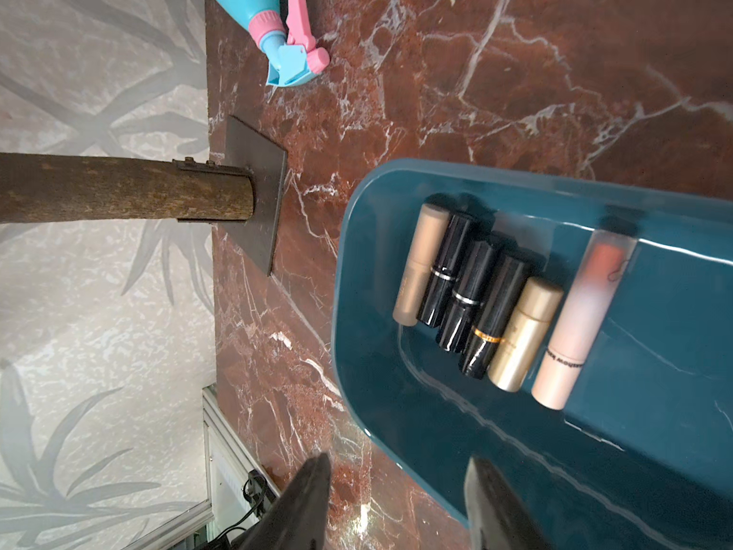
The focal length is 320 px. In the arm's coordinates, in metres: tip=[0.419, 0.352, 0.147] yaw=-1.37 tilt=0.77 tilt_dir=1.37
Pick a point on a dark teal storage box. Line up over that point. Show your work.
Dark teal storage box: at (693, 466)
Where the gripper would land: (538, 354)
Error right in the image ≈ 0.070 m
Error up in the image ≈ -0.039 m
Image right, in the arm's axes = (cos(yaw), sin(yaw)) = (cos(-1.37), sin(-1.37)) = (0.199, -0.980)
Image up, in the arm's axes = (-sin(yaw), cos(yaw)) = (0.980, 0.199)
Move = error right × image right + error up × image up = 0.070 × (0.199, -0.980) + (-0.039) × (0.980, 0.199) = (-0.024, -0.076) m
Goal = tip + move = (0.419, 0.352) + (-0.024, -0.076) = (0.395, 0.276) m
Length of the move = √((-0.024)² + (-0.076)²) = 0.080 m
Lined up before moving (within 0.02 m)? 0.080 ≥ 0.02, so no
